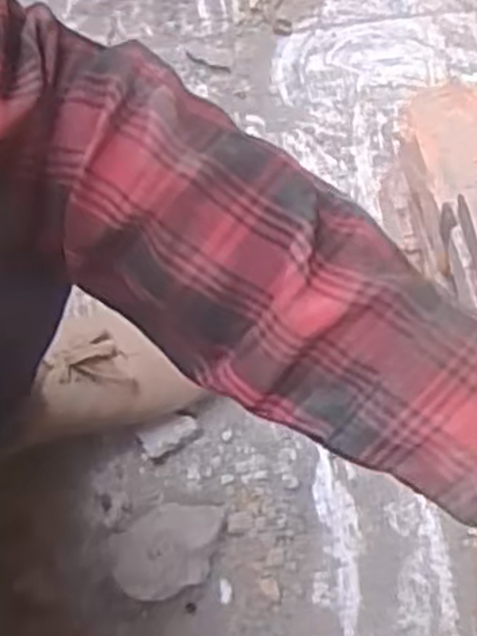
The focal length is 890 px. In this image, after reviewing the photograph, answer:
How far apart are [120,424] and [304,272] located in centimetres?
43.5

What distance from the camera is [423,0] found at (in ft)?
2.948

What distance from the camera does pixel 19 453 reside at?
70.5 cm

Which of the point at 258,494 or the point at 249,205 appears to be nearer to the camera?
the point at 249,205

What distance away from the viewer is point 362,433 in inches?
11.66

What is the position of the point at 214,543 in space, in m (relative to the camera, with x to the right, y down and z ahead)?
(-0.017, 0.168, 0.698)

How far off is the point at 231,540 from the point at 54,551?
13.2 cm

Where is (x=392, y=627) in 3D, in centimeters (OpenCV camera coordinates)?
(11.3, 22.1, 66.3)

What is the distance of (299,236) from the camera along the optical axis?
0.286 meters

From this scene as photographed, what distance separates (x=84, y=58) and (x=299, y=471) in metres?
0.467

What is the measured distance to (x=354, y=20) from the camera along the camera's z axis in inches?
35.12

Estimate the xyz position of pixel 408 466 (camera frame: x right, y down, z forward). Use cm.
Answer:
(5.6, 4.8, 29.5)

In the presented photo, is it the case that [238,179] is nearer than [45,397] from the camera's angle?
Yes

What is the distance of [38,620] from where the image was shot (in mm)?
687

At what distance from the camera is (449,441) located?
0.278m

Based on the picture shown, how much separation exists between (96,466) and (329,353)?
17.78 inches

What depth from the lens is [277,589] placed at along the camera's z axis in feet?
2.248

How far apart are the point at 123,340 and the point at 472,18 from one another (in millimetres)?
500

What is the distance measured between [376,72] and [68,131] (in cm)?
63.6

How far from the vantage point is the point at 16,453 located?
0.704 m
